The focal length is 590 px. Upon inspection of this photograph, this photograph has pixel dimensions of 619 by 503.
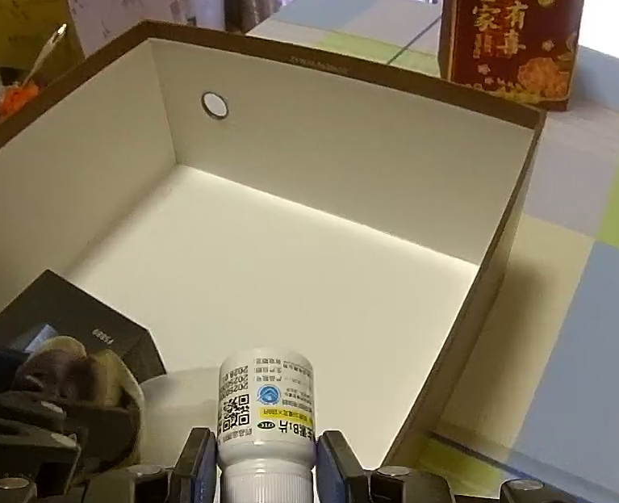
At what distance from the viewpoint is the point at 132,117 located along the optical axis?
379 mm

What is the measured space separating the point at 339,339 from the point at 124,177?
17.9cm

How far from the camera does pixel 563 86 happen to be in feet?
1.465

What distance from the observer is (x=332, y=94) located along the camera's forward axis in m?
0.332

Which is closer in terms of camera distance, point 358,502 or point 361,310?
point 358,502

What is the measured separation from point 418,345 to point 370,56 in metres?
0.312

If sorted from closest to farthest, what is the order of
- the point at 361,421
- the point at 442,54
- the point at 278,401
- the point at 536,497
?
the point at 536,497 < the point at 278,401 < the point at 361,421 < the point at 442,54

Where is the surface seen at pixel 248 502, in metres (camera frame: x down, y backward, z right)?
(0.050, -0.114, -0.012)

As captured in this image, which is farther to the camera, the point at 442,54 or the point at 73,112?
the point at 442,54

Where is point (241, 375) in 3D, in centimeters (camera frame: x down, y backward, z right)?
(2.8, -13.4, -1.5)

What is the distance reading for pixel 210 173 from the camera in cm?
40.9

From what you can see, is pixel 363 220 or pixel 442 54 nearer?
pixel 363 220

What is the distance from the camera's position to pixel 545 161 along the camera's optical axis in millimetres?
416

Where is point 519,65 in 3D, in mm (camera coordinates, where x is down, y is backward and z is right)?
(-145, -435, 164)

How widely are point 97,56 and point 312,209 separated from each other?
0.164 meters

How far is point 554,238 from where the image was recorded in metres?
0.363

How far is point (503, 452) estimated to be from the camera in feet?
0.879

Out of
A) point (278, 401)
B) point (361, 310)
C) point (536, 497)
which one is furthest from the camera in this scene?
point (361, 310)

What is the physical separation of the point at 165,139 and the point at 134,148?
1.17 inches

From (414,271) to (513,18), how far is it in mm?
217

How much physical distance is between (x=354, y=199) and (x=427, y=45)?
26.0cm

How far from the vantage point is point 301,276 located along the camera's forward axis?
0.348 meters

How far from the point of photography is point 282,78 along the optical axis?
34.0cm
